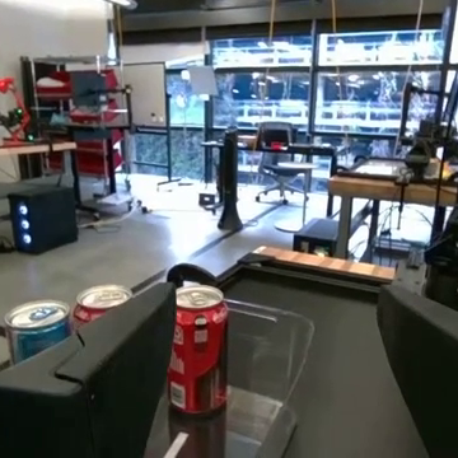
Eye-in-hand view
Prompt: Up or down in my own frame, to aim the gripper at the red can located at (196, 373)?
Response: Down.

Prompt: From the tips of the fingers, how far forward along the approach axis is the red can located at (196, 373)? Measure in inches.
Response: 9.4 inches.

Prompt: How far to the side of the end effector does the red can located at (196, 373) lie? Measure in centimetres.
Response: 5.6 centimetres to the left.

